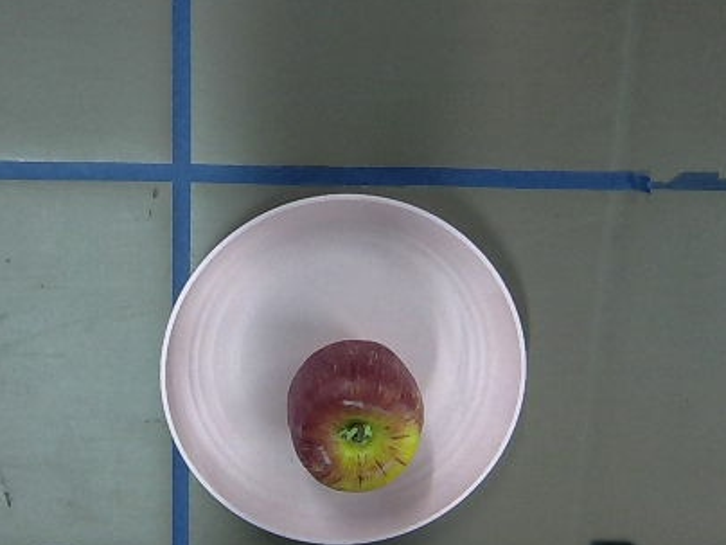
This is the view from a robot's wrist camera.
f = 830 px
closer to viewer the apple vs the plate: the apple
